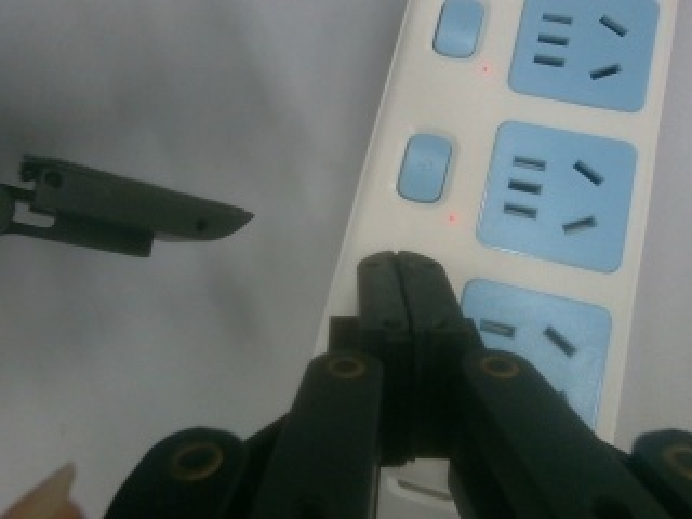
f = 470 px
Q1. Find the distance between point 565,117 and the camera. Give it in centimetres.
A1. 11.7

Q2. Find the distance between point 228,308 and the camera. Give it in centimetres.
A2. 14.6

Q3. Find the distance between point 520,334 and the camera. Give it in centimetres.
A3. 10.8

Q4. Find the distance between point 297,221 and the camera. Give it in centimetres.
A4. 15.0

Q5. Find the distance between point 414,81 and the camera. Give it in centimetres.
A5. 12.5

